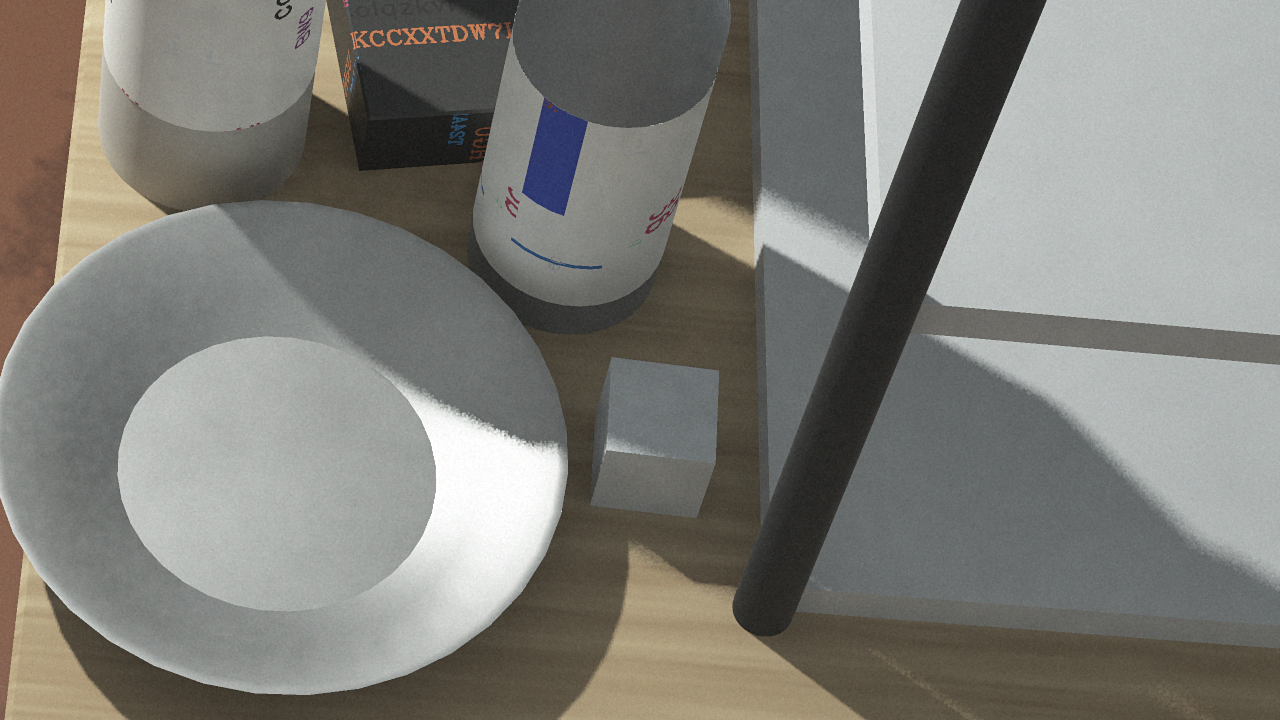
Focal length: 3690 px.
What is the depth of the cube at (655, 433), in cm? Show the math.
Physical span ~ 4.1 cm
Edges: (646, 511), (664, 364)
Apparent span = sqrt((664 - 646)**2 + (511 - 364)**2) = 148 px
Depth = focal length * physical span / apparent span = 3690 * 4.1 / 148 = 102.2 cm
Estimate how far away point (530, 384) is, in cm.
101.9
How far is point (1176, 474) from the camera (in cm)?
104.6
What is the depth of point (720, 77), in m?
1.11
